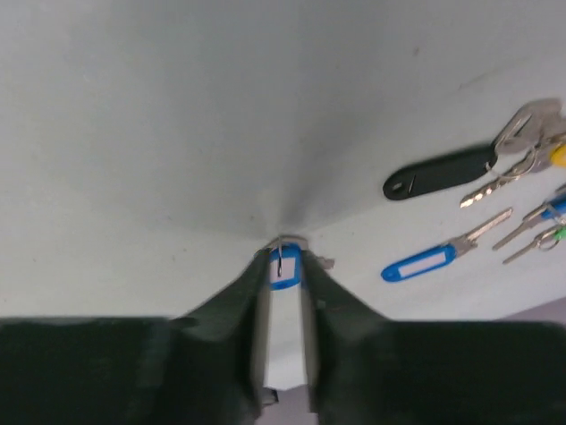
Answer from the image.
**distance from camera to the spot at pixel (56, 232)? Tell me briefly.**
Somewhere near 12 centimetres.

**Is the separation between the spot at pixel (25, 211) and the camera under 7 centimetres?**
no

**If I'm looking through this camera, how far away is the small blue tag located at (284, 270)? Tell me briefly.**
17 centimetres, roughly.

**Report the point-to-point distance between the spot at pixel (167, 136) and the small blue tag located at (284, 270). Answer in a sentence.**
I'd say 10 centimetres.

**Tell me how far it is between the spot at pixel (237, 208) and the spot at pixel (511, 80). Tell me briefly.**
Estimated: 10 centimetres.

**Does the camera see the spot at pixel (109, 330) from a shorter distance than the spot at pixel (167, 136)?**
yes

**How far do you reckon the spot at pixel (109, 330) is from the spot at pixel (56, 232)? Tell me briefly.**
11 centimetres

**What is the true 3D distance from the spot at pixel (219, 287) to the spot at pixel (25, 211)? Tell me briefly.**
Somewhere around 10 centimetres.

